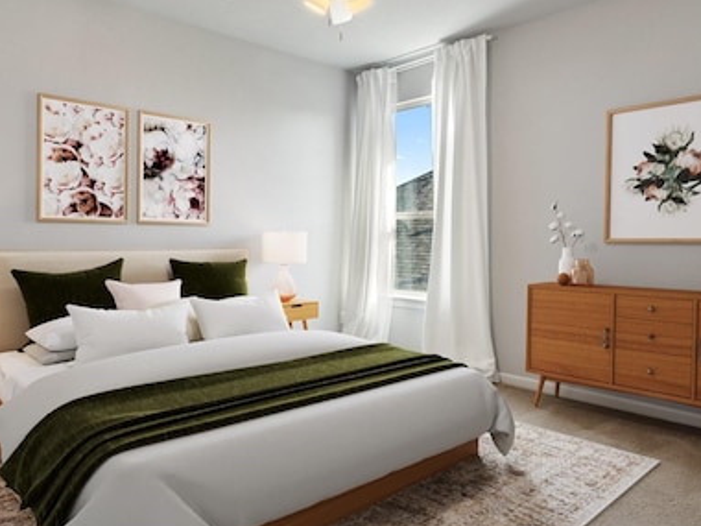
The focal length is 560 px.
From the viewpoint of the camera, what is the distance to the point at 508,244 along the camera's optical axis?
4649 mm

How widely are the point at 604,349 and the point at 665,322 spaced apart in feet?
1.23

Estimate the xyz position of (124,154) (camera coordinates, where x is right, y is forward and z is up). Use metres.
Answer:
(-1.60, 3.77, 0.77)

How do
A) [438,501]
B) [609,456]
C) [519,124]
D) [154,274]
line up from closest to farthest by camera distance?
[438,501] → [609,456] → [154,274] → [519,124]

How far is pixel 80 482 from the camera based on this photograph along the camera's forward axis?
66.7 inches

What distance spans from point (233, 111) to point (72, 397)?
3001mm

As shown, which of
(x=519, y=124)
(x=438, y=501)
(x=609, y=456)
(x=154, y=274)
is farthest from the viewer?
(x=519, y=124)

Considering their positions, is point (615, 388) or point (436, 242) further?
point (436, 242)

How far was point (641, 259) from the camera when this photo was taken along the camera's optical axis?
4043 mm

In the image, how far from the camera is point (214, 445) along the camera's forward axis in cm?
184

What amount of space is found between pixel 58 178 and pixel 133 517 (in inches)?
103

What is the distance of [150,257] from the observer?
383cm

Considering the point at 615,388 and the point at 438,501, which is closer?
the point at 438,501

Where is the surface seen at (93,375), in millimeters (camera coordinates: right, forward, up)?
(-1092, 2268, -477)

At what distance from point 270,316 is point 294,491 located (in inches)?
63.7

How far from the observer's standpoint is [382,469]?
7.60 feet

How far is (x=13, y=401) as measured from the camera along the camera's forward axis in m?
2.25

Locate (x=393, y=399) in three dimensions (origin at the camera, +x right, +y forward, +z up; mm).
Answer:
(166, 2460, -573)

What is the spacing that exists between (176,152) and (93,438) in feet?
9.01

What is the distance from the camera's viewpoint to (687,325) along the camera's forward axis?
3494mm

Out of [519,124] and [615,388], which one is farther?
[519,124]

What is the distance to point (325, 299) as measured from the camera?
5470mm

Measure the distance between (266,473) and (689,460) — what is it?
2465 mm
